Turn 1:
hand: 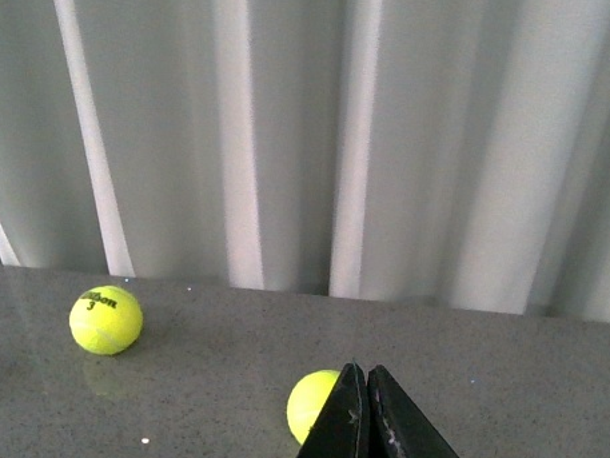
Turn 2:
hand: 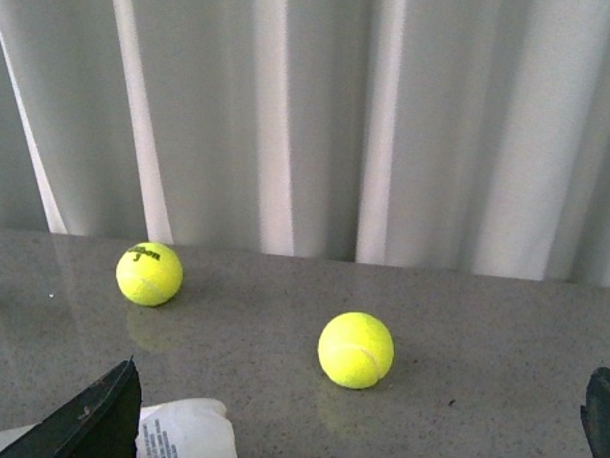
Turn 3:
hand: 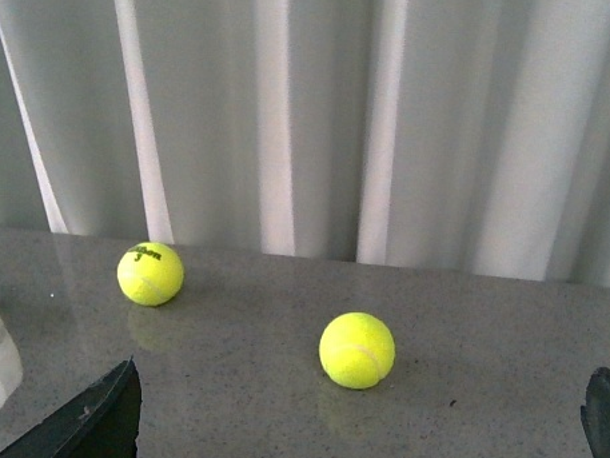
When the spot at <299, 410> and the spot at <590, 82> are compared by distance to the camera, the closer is the spot at <299, 410>.
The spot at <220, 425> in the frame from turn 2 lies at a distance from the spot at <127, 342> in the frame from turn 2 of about 0.206 m.
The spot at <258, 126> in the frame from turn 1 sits 0.536 m from the camera.
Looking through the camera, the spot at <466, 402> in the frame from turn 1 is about 0.498 m away.
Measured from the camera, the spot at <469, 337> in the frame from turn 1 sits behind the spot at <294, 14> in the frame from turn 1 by 0.088 m.
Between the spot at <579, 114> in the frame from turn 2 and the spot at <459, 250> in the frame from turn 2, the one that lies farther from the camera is the spot at <459, 250> in the frame from turn 2.
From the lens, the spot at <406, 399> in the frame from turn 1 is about 0.088 m away.
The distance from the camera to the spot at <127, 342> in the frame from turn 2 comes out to 0.530 m.
